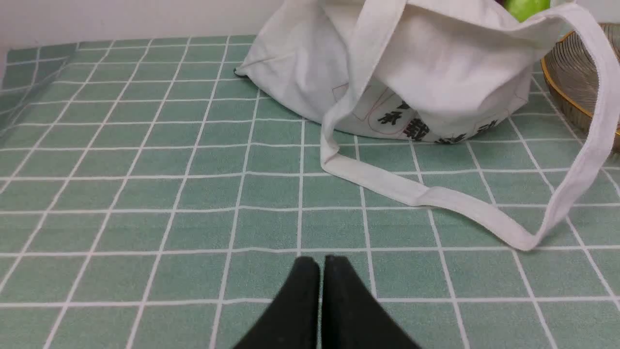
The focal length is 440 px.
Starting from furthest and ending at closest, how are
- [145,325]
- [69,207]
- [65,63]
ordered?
[65,63] → [69,207] → [145,325]

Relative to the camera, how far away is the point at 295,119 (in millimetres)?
418

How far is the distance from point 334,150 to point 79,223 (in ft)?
0.663

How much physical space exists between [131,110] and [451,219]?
1.030 feet

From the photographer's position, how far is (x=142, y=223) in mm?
318

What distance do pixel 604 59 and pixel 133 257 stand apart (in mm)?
315

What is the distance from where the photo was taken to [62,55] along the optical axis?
517mm

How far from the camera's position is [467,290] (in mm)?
275

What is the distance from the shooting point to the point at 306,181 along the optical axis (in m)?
0.352

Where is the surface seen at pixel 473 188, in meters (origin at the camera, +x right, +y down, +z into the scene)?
(0.128, 0.007, 0.347)

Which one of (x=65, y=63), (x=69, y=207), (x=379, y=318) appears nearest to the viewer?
(x=379, y=318)

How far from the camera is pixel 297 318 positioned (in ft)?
0.274

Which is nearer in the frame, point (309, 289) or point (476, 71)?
point (309, 289)

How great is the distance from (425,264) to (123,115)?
12.25 inches

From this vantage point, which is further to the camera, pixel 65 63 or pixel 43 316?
pixel 65 63

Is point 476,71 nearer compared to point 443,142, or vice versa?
point 476,71

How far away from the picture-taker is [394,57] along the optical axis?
1.003 feet

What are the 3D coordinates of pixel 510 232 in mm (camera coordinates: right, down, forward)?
(136, 36, 302)

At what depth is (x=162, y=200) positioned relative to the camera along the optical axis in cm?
33.5

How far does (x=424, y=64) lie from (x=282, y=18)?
0.147 metres

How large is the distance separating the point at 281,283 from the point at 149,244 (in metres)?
0.098

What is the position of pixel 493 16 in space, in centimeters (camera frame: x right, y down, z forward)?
(12.0, -10.8, 28.9)

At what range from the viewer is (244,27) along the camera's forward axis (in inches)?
21.72
